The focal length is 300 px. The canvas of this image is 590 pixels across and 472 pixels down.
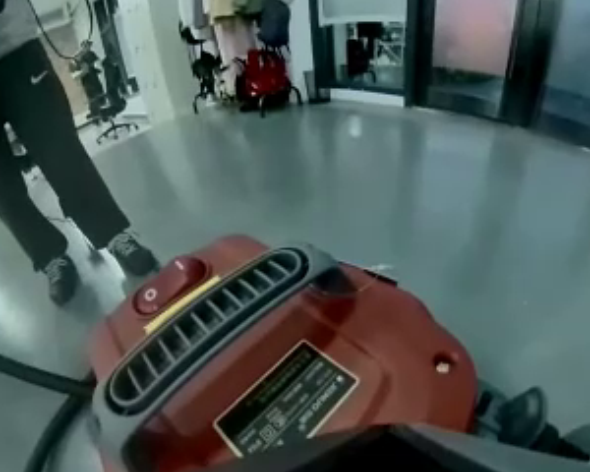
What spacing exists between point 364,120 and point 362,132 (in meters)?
0.243

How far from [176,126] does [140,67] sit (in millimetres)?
1438

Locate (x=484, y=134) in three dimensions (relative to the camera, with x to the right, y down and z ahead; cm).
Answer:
(107.1, -64.0, 147.7)

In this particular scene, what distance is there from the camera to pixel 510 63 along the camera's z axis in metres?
1.391

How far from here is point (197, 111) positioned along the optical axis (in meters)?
2.910

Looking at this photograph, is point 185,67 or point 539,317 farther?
point 185,67

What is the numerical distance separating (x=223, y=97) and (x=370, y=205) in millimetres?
2063

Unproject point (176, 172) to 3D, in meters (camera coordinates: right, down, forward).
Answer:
(-0.674, -0.361, 1.707)

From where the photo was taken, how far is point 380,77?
2.164 m

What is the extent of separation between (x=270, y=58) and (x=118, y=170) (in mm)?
1323

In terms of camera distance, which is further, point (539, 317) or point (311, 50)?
point (311, 50)

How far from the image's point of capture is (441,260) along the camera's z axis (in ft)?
2.568

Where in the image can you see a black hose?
(46, 441)

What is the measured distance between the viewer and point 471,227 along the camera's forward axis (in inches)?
34.32

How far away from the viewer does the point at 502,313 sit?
593 mm

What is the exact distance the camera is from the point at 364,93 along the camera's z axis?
7.349 feet

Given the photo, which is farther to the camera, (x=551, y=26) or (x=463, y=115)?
(x=463, y=115)

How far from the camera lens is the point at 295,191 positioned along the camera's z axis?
4.107ft
